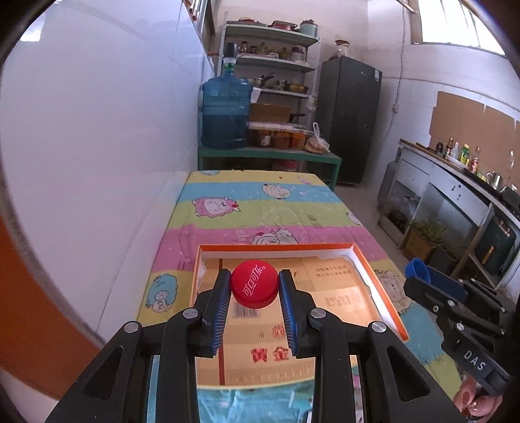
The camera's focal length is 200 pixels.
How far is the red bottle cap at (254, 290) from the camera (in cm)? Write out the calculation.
Physical size ~ 3.0 cm
Edge pixels: (254, 259), (254, 308)
Apparent size = 308 - 259 = 49 px
Depth = focal length * physical size / apparent size = 200 * 3.0 / 49 = 12.2 cm
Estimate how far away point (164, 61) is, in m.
0.28
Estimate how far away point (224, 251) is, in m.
0.35
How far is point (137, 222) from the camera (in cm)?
27.4
